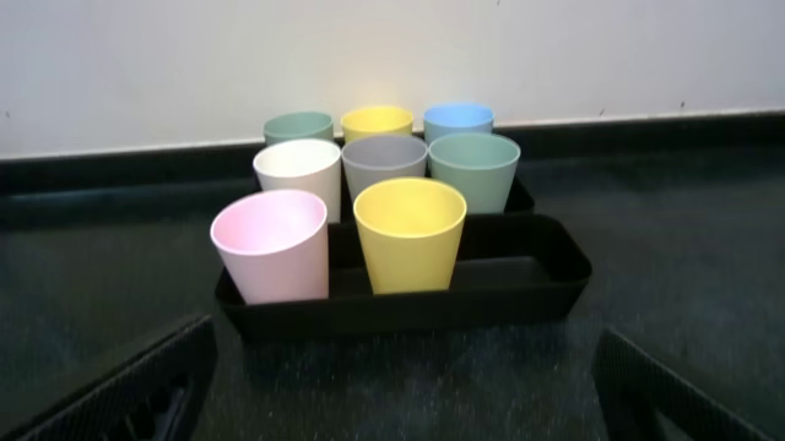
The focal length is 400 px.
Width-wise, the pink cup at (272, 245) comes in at seven centimetres.
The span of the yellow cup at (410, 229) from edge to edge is six centimetres.
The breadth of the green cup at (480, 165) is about seven centimetres.
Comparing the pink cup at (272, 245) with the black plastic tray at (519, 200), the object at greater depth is the black plastic tray.
